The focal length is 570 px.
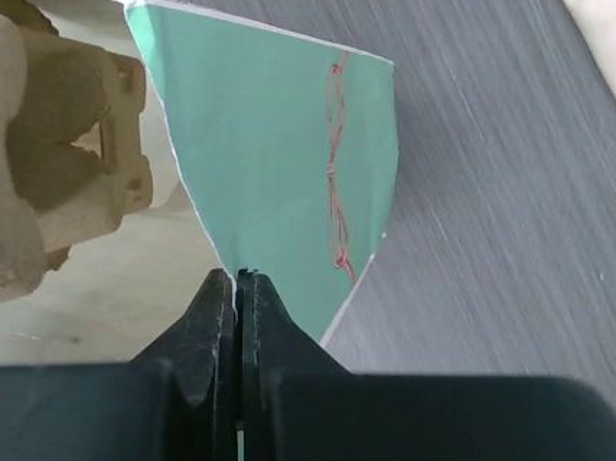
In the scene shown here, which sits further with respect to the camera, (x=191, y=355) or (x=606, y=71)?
(x=606, y=71)

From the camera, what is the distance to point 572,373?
42.5cm

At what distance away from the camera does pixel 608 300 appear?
1.376ft

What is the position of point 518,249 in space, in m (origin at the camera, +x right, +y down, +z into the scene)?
(0.149, 0.014, 0.418)

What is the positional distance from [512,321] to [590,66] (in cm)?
18.6

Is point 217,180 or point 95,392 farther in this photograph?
point 217,180

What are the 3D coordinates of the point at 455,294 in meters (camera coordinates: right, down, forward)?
(0.105, 0.046, 0.422)

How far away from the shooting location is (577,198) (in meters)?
0.41

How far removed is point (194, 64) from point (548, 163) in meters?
0.34

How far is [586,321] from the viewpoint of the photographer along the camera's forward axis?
0.42 m

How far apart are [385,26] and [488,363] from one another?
255 millimetres

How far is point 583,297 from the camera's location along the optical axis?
420 millimetres

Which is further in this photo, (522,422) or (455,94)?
(455,94)

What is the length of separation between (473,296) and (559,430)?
1.323 feet

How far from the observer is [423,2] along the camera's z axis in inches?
15.86

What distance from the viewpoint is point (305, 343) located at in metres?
0.09

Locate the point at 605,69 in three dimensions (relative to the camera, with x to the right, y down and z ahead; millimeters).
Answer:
(200, -109, 396)

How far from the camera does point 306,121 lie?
20.1 centimetres

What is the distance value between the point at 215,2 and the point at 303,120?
0.832ft

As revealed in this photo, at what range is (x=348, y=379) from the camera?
0.04m

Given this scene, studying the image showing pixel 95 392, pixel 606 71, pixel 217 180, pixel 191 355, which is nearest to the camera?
pixel 95 392

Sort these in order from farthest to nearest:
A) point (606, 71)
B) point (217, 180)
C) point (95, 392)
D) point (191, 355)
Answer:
1. point (606, 71)
2. point (217, 180)
3. point (191, 355)
4. point (95, 392)

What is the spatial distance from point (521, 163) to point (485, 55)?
0.263 feet
